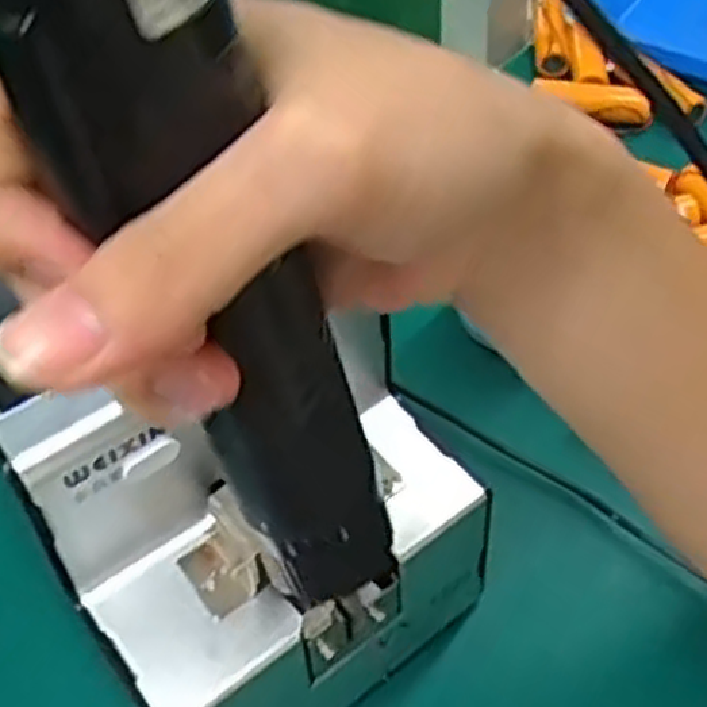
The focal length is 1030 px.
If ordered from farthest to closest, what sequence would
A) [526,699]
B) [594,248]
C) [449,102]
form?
[526,699], [594,248], [449,102]

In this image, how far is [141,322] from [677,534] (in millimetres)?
211

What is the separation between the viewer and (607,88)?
1.926 feet

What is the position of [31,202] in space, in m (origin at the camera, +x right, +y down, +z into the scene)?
(-0.056, -0.027, 0.184)

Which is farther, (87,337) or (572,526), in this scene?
(572,526)

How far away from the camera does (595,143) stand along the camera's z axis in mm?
233

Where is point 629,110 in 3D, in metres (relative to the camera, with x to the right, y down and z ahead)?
(0.164, -0.144, 0.591)

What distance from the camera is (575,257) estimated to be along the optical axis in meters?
0.240

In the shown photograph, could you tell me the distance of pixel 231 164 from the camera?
6.71 inches

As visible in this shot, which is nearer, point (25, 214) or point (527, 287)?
point (25, 214)

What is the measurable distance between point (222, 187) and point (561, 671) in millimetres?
296

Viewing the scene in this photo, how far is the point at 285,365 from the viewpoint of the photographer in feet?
0.753

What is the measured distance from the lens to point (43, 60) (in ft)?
0.537

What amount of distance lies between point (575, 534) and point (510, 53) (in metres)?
0.353

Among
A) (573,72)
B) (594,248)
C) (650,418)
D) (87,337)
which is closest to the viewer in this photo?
(87,337)

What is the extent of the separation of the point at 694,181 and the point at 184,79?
0.413 m

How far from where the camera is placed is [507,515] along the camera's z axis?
436mm

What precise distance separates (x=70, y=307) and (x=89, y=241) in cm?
1.9

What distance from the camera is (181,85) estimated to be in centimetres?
17.9

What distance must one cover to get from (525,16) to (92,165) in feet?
1.721

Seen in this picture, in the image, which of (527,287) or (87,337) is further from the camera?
(527,287)

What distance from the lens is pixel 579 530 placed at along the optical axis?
431mm

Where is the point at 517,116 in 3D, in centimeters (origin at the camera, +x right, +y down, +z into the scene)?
(3.4, -5.0, 21.2)
